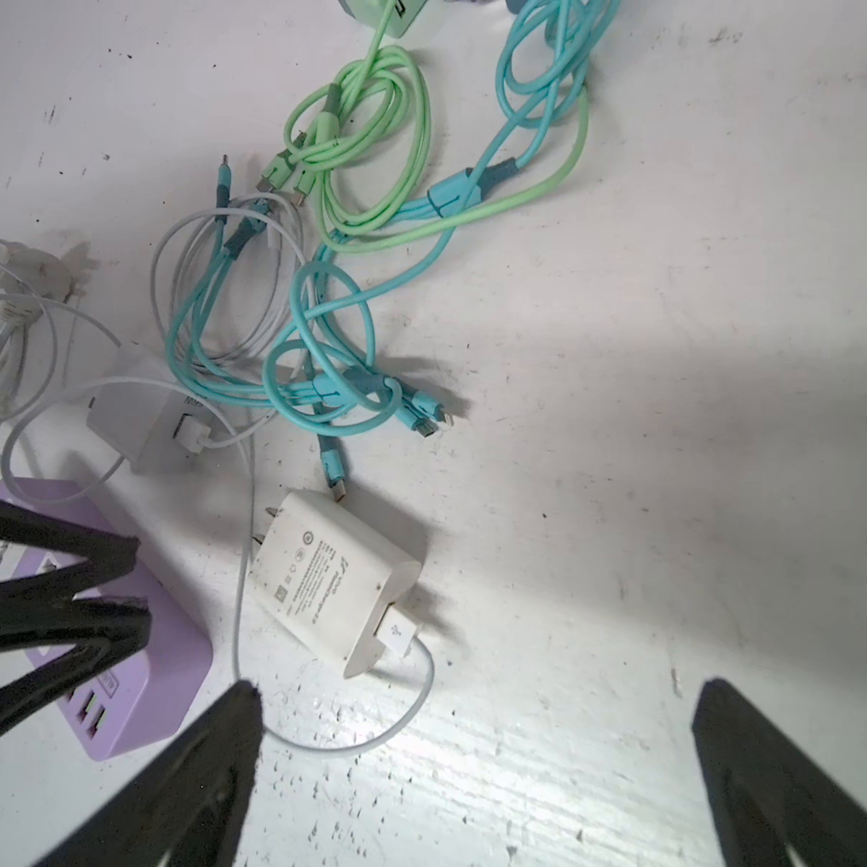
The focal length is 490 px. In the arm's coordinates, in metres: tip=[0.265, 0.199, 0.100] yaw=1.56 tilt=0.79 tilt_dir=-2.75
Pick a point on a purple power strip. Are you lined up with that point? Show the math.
Purple power strip: pixel (130, 706)
Where the gripper would land if lowered vertically: (567, 634)
Gap right in the image ≈ -0.180 m
Gap up in the image ≈ -0.031 m
Image right, in the arm's axes = (cos(yaw), sin(yaw)) = (cos(1.56), sin(1.56)) = (0.011, 1.000)
Image up, in the arm's axes = (-sin(yaw), cos(yaw)) = (-1.000, 0.011)
Move = gap right * image right + gap up * image up = -0.180 * (0.011, 1.000) + (-0.031) * (-1.000, 0.011) = (0.029, -0.180) m
Goal = tip + move = (0.265, 0.199) + (0.029, -0.180) = (0.294, 0.019) m
Length of the move = sqrt(0.029^2 + (-0.180)^2) = 0.182 m
Lined up (within 0.02 m)? 0.182 >= 0.02, so no
